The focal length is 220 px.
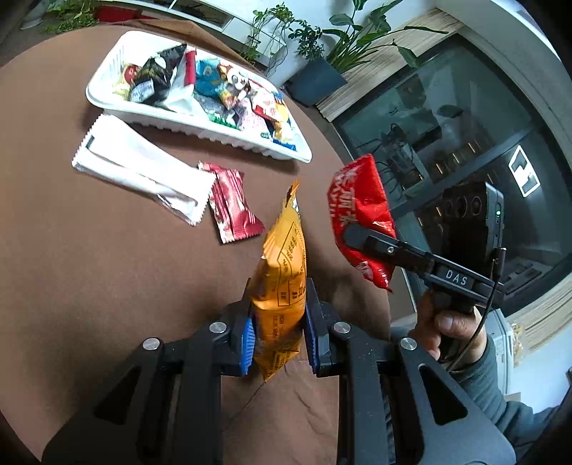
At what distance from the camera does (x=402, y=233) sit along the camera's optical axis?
237.1 cm

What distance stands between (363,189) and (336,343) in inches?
4.05

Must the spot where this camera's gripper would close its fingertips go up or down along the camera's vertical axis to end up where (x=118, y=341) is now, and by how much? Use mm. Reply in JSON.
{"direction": "down", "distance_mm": 24}

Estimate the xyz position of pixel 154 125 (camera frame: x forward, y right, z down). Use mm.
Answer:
(156, -109, -91)

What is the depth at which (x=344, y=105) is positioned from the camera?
2.307 m

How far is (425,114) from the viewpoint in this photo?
225.3 centimetres

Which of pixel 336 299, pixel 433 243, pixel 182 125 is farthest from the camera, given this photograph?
pixel 433 243

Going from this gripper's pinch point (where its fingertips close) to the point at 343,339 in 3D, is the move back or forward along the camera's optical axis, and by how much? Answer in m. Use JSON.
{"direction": "back", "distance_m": 0.061}

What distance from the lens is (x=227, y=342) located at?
7.2 centimetres

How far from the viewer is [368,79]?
2015mm

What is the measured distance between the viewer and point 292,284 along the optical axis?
0.080 meters

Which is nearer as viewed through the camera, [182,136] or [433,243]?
[182,136]

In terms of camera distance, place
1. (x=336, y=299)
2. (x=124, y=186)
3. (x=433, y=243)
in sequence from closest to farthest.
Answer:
(x=124, y=186), (x=336, y=299), (x=433, y=243)

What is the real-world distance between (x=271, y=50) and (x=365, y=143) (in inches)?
69.41

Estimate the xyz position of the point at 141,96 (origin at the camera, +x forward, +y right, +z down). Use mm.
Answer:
(129, -112, -108)

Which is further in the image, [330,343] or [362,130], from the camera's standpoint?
[362,130]

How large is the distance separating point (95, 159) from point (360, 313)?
301 mm

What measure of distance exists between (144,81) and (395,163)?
3.079m

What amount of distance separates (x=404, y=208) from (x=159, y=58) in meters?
2.678

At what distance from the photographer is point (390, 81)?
2.094m

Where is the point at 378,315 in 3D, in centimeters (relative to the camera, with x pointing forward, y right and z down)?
(27.1, 14.0, 12.1)

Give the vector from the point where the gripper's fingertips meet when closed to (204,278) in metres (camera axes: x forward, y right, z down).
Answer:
(0.006, -0.048, -0.002)

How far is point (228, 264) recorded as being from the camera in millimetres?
153

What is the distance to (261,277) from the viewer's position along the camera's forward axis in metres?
0.080

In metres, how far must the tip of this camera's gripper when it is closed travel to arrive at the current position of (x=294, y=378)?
0.080

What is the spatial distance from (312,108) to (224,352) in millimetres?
2753

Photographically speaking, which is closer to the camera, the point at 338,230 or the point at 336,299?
the point at 338,230
